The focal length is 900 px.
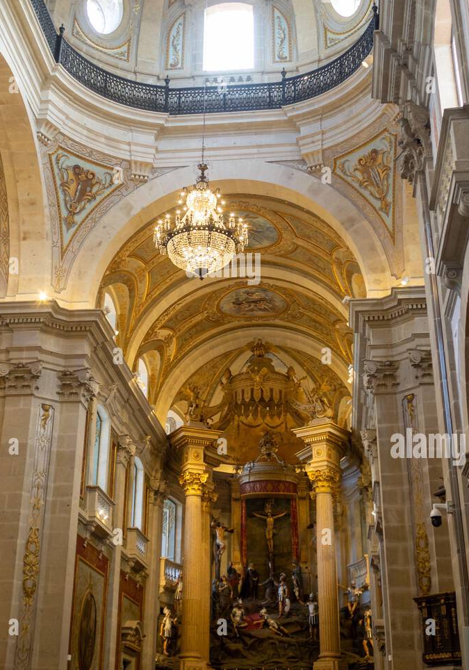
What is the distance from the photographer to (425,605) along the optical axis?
36.0 ft

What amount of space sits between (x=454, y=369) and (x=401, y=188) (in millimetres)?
8044

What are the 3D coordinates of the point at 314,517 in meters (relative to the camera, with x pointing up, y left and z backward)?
(-5.33, -2.34, -26.66)

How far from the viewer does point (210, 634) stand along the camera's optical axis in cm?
2381

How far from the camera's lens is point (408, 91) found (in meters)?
9.77

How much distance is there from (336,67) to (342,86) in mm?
801

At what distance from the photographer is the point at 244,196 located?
733 inches

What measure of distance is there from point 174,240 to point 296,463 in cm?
1370

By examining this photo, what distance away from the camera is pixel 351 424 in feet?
80.2

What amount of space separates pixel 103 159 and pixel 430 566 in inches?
369

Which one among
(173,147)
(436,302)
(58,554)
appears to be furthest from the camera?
(173,147)

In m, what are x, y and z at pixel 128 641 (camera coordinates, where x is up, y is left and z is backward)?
(-6.48, 2.26, -19.34)

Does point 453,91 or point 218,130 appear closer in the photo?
point 453,91

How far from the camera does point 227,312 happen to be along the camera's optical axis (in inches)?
964

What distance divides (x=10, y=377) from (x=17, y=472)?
1.68 meters

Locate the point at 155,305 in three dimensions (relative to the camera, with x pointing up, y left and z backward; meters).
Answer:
(0.70, 1.85, -21.22)

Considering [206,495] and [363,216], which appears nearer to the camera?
[363,216]

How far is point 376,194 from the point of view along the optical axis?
16.5 m

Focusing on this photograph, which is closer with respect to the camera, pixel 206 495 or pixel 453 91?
pixel 453 91

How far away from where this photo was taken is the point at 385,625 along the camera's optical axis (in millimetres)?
14192

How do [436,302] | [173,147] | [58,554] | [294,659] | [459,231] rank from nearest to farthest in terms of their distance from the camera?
[459,231]
[436,302]
[58,554]
[173,147]
[294,659]

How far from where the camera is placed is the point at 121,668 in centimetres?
1873

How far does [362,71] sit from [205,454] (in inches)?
478
